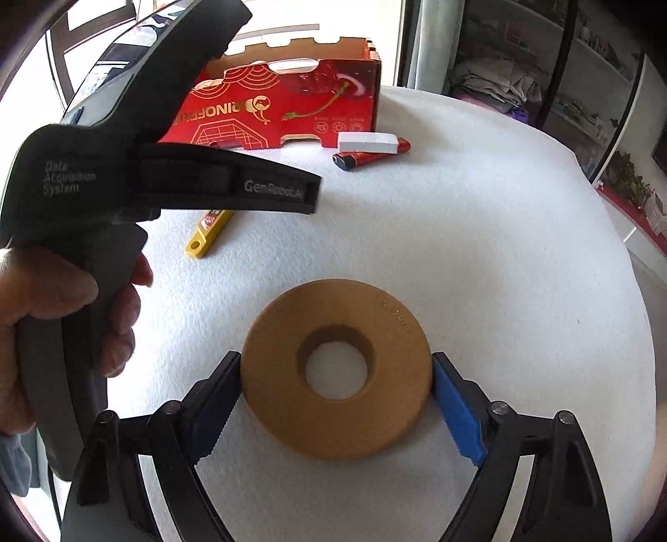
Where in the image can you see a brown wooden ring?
(392, 334)

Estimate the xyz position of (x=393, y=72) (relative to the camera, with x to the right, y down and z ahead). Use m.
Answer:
(0.184, -0.694, 0.610)

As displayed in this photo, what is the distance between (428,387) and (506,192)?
204 mm

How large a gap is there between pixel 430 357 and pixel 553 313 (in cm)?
11.7

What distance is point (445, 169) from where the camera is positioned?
7.97 inches

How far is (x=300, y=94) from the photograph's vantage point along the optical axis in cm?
17.1

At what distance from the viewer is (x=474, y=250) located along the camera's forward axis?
156 mm

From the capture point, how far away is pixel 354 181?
189 mm

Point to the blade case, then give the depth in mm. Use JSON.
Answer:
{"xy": [209, 234], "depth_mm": 154}

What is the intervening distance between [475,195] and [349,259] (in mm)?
131

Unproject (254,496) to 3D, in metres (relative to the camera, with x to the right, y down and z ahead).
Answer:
(-0.039, 0.099, 0.085)

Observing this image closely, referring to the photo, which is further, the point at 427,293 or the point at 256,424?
the point at 427,293

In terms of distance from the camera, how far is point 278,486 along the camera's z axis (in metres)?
0.089

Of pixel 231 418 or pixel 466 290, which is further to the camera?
pixel 466 290

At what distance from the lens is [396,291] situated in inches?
5.54

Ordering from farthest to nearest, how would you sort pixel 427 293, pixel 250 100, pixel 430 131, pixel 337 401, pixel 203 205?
pixel 430 131 > pixel 250 100 > pixel 427 293 > pixel 337 401 > pixel 203 205

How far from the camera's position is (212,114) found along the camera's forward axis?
0.182m

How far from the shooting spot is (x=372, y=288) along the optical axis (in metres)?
0.115

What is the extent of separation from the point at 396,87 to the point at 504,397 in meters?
0.448
